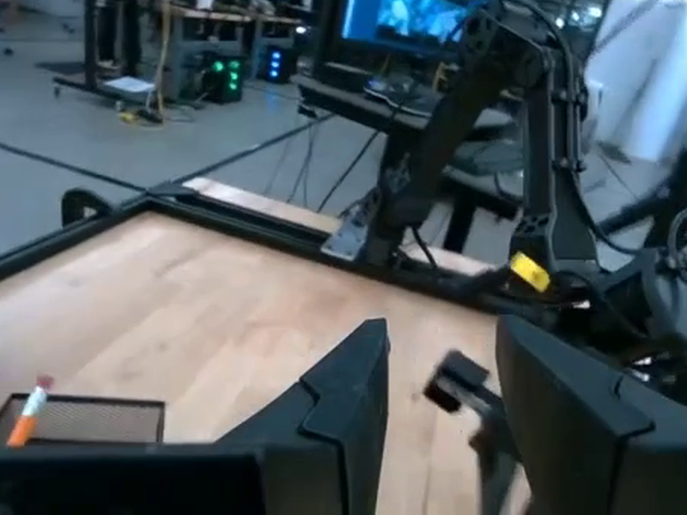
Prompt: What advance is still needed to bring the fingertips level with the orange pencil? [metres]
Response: 0.107 m

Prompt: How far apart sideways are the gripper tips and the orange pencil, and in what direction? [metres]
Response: left 0.198 m

